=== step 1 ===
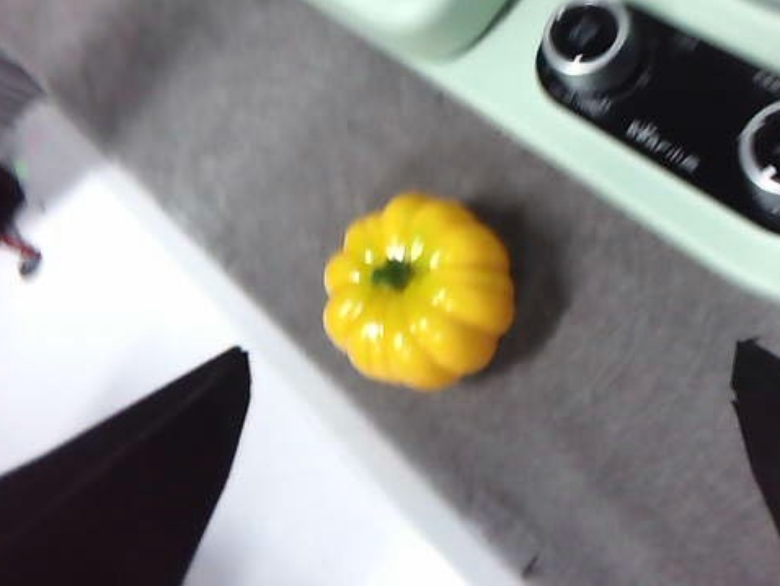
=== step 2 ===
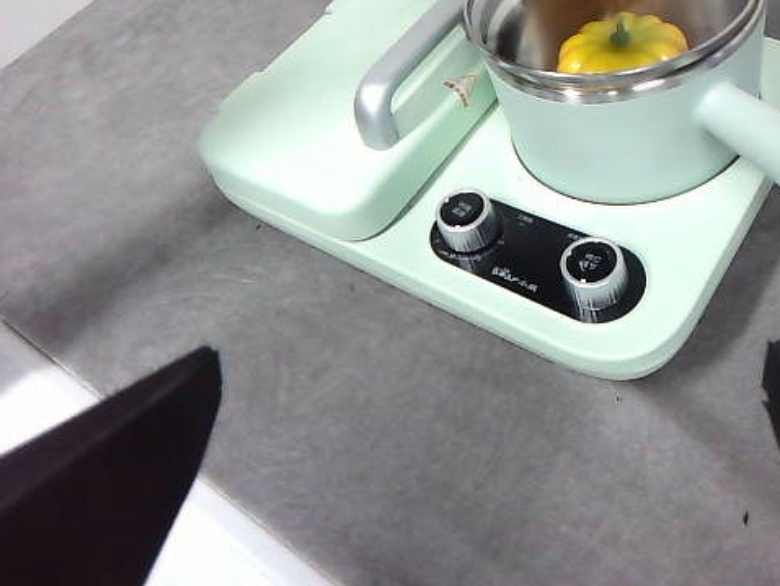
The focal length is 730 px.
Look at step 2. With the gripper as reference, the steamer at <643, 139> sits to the right.
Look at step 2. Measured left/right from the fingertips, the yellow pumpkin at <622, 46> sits 7.6 cm to the right.
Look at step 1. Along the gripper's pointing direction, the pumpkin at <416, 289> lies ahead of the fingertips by 15.5 cm.
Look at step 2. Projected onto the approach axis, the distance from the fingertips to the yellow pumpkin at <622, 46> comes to 32.5 cm.
